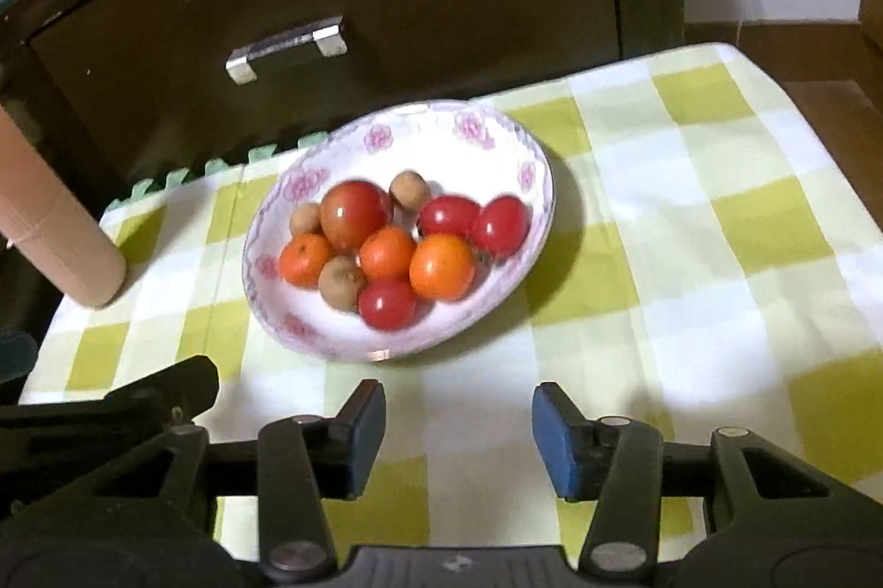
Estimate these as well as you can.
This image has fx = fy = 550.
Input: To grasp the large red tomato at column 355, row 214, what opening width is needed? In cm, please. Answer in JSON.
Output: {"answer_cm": 4.1}
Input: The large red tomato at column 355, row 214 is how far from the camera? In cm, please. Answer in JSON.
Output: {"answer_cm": 29.2}
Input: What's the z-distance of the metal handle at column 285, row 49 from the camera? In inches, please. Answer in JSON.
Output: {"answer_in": 13.2}
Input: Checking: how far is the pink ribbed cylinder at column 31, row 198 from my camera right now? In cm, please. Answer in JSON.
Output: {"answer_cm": 27.8}
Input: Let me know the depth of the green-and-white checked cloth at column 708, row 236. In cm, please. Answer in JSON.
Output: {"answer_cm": 26.7}
